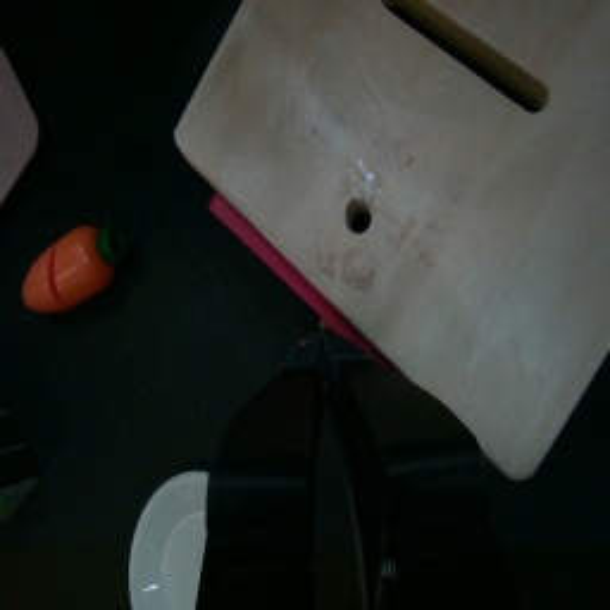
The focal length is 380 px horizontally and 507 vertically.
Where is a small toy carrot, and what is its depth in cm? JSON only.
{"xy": [72, 270], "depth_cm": 24.8}
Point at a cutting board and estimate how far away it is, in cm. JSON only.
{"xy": [418, 167], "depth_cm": 12.1}
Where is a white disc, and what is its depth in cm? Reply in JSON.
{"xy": [170, 539], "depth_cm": 24.3}
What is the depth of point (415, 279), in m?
0.119
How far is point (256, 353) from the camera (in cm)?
24.5
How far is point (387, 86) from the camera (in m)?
0.124
